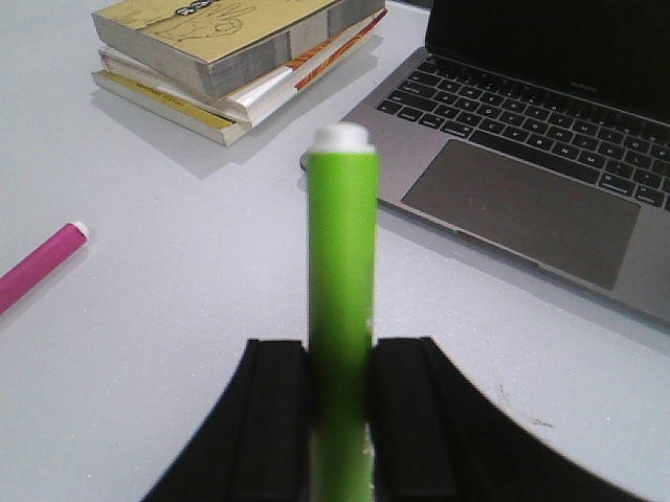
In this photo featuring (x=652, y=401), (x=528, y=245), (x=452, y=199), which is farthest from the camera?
(x=452, y=199)

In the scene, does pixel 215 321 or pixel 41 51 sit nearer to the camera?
pixel 215 321

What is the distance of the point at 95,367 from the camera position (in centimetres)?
27.4

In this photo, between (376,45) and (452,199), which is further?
(376,45)

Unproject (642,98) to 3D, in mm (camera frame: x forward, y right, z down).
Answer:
(420, 251, -113)

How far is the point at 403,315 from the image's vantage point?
297 millimetres

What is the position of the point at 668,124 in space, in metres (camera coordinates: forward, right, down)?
(0.410, 0.266, -0.090)

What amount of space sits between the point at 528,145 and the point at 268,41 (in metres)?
0.21

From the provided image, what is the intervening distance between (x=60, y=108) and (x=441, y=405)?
1.470ft

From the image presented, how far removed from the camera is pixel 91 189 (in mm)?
368

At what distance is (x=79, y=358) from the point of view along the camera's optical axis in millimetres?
278

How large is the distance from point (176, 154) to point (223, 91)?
2.45 inches

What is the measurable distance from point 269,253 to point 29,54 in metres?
0.35

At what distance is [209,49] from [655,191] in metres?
0.32

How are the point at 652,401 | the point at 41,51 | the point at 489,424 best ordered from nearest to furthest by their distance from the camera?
1. the point at 489,424
2. the point at 652,401
3. the point at 41,51

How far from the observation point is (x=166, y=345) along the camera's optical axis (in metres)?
0.28

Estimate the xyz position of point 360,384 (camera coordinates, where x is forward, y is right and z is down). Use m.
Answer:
(0.110, 0.006, 0.031)

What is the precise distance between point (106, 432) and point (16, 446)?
0.04m

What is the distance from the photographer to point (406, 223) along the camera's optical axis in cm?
34.7

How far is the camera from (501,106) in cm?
42.7

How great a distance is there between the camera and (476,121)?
0.41 meters

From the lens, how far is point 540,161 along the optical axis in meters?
0.38

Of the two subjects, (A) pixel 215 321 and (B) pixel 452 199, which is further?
(B) pixel 452 199
